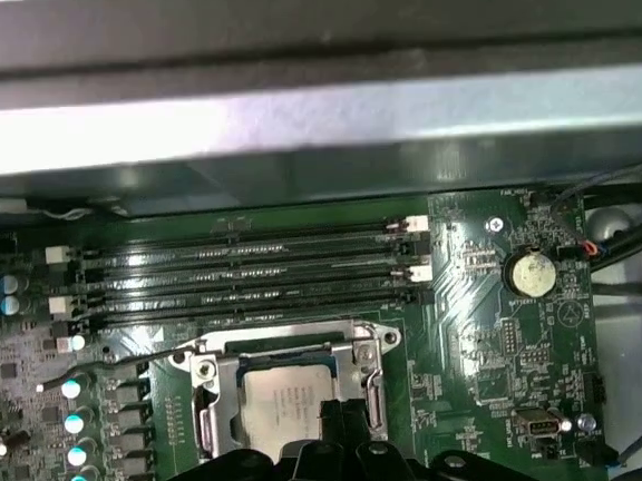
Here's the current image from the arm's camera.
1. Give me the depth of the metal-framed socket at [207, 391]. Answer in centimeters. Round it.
19 centimeters
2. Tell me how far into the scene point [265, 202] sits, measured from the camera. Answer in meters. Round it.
0.19 meters
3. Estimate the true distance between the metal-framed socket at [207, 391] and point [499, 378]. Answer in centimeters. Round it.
13 centimeters
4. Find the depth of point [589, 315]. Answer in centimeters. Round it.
21 centimeters
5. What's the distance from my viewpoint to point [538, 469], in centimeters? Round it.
20 centimeters
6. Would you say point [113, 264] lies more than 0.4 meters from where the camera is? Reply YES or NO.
NO
